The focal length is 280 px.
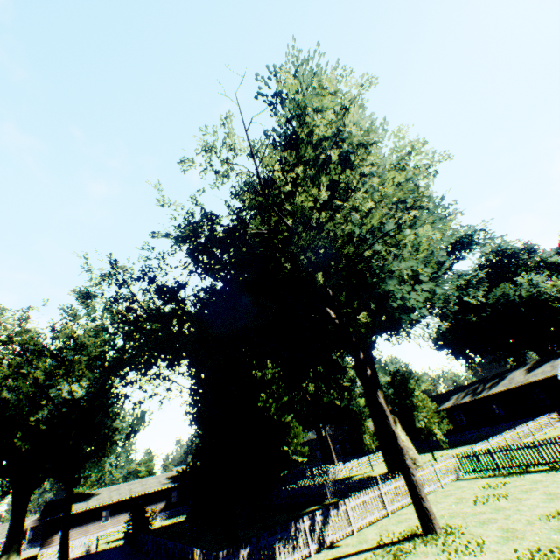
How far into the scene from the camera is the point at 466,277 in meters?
38.1

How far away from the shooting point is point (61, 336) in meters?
26.0

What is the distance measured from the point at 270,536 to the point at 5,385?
31.3 meters

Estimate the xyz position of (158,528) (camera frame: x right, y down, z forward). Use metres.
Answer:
(-15.65, 32.15, 36.16)

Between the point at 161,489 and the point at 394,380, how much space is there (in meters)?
46.8

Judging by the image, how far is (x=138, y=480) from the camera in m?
50.3

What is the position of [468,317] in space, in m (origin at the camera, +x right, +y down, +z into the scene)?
(30.87, 6.09, 45.84)

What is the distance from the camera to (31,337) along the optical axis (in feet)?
80.8

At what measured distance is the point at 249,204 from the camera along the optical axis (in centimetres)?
1369

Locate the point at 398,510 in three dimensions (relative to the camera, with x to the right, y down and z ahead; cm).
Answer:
(626, 1217, 1478)

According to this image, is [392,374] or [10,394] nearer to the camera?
[392,374]

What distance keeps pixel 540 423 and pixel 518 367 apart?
13171 mm

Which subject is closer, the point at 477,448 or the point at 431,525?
the point at 431,525

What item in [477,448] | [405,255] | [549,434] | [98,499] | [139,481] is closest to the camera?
[405,255]

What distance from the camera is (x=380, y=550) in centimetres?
1036

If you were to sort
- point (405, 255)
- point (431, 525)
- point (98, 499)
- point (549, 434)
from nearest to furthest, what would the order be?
point (431, 525) → point (405, 255) → point (549, 434) → point (98, 499)

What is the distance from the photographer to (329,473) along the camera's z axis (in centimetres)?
3650

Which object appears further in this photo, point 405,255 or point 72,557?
point 72,557

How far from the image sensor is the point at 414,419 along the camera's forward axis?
70.6 ft

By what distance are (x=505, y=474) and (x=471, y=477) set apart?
2.32 meters

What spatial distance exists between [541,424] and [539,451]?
16.2m

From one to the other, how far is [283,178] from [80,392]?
42777 mm

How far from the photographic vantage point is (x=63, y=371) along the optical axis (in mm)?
31875
